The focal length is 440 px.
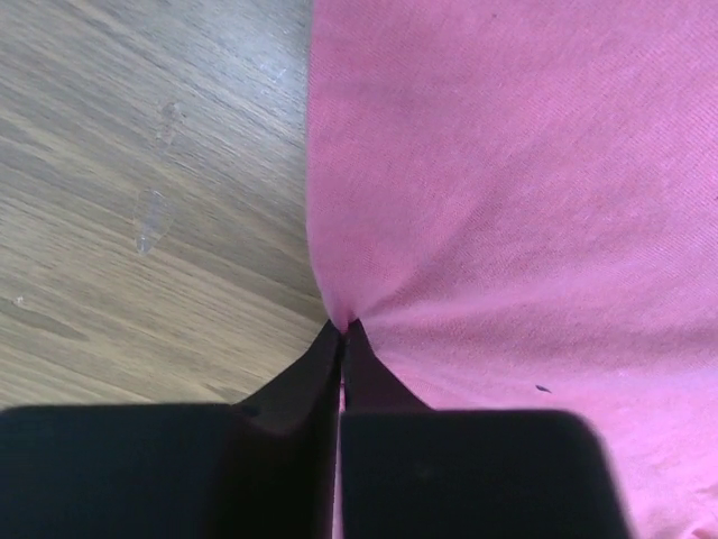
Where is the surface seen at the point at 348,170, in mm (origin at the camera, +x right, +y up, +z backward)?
(-4, 28, -119)

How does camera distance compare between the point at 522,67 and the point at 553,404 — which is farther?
the point at 553,404

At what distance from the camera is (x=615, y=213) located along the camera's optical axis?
4.64 inches

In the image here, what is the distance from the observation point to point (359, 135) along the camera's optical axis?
114mm

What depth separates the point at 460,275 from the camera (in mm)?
133

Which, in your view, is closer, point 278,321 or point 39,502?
point 39,502

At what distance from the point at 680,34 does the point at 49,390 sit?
24.9 cm

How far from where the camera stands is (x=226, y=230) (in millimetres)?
134

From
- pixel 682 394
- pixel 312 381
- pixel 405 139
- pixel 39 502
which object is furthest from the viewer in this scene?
pixel 682 394

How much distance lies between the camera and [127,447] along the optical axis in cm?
3.2

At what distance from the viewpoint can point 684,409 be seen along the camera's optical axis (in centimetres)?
15.8

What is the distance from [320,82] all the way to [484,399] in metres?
0.124

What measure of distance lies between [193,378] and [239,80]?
0.392 feet

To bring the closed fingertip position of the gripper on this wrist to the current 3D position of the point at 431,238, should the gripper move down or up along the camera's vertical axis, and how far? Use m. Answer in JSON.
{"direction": "up", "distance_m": 0.029}

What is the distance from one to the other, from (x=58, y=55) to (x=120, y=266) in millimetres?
64

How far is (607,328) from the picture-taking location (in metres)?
0.140

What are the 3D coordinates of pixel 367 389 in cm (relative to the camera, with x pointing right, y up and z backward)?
(0.1, -2.3, -8.8)

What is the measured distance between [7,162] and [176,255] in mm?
53

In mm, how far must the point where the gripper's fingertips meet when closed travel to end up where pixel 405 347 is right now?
22

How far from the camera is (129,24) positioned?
0.103 metres

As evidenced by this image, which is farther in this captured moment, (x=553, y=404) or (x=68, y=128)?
(x=553, y=404)

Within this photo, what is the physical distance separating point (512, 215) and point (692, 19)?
5.5cm

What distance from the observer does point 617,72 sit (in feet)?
0.325

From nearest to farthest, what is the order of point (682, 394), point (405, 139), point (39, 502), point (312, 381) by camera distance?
point (39, 502)
point (312, 381)
point (405, 139)
point (682, 394)

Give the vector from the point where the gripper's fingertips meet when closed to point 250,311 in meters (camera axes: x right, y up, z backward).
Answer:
(-0.032, 0.006, -0.004)

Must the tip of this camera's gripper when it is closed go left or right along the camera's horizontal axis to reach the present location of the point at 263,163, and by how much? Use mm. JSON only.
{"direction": "left", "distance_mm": 21}

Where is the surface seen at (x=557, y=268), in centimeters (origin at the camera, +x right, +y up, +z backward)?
(5.7, 0.2, -12.9)
